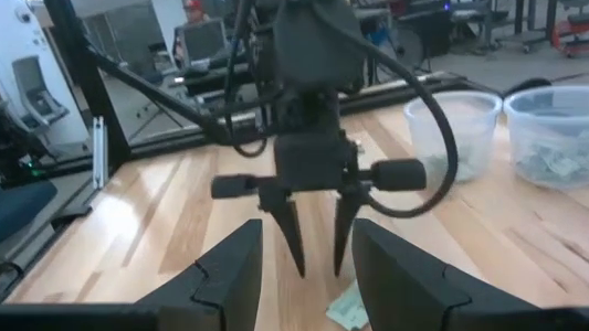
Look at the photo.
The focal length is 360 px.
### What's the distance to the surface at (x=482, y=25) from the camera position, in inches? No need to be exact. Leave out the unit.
150

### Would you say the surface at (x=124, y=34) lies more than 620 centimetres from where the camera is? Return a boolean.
false

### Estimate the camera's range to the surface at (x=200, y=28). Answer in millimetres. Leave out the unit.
2587

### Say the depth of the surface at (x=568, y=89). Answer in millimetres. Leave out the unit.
416

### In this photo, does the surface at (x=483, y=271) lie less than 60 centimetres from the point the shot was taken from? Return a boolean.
true

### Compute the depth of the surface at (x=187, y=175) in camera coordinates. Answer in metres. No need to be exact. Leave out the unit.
0.61

